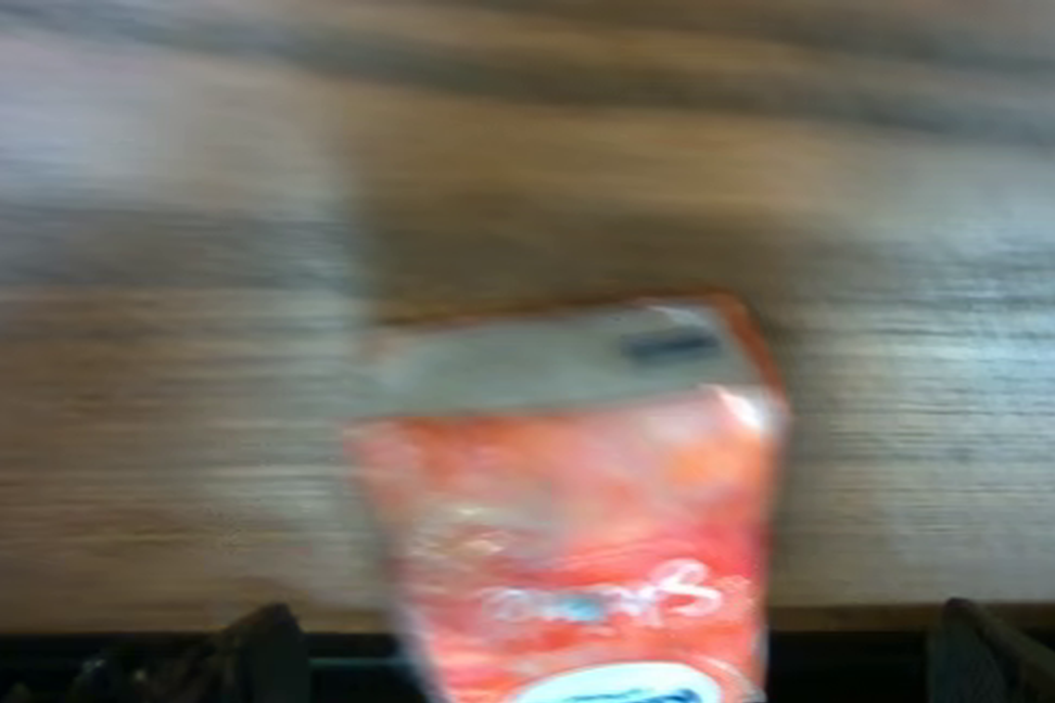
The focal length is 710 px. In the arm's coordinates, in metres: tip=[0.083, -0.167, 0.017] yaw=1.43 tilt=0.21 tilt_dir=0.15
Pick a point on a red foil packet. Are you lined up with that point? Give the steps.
Red foil packet: pixel (565, 441)
Going straight down, the gripper lands at: (613, 607)
Gap right in the picture ≈ -0.006 m
Gap up in the picture ≈ 0.028 m
Picture right, in the arm's axes = (cos(yaw), sin(yaw)) = (cos(1.43), sin(1.43)) = (0.140, 0.990)
Picture up, in the arm's axes = (-sin(yaw), cos(yaw)) = (-0.990, 0.140)
Move = gap right * picture right + gap up * picture up = -0.006 * (0.140, 0.990) + 0.028 * (-0.990, 0.140) = (-0.029, -0.002) m
New position = tip + move = (0.083, -0.167) + (-0.029, -0.002) = (0.054, -0.169) m
Distance to move = sqrt((-0.029)^2 + (-0.002)^2) = 0.029 m
Lined up (within 0.02 m)? 0.029 >= 0.02, so no
